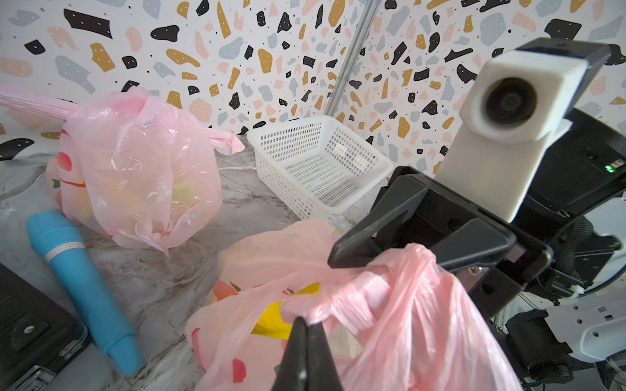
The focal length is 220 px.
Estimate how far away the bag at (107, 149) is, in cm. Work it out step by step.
Actual size: about 19.2 cm
Opposite edges: (73, 220), (139, 87)
Size in the image = sqrt((139 - 73)^2 + (220 - 87)^2) = 148 px
Distance from the camera = focal length * actual size / size in the image = 220 * 19.2 / 148 = 28.5 cm
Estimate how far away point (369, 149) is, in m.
0.650
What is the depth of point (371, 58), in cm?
73.5
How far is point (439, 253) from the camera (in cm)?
11.0
